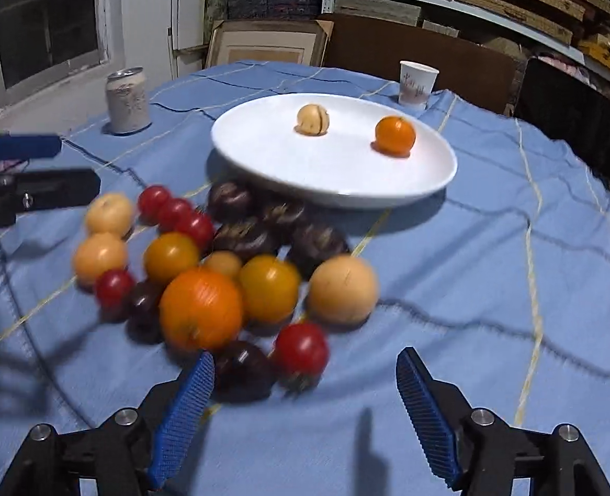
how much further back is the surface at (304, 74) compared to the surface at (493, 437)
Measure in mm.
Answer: around 597 millimetres
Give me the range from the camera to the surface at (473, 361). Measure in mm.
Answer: around 170 millimetres
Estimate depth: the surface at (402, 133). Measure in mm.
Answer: around 329 millimetres
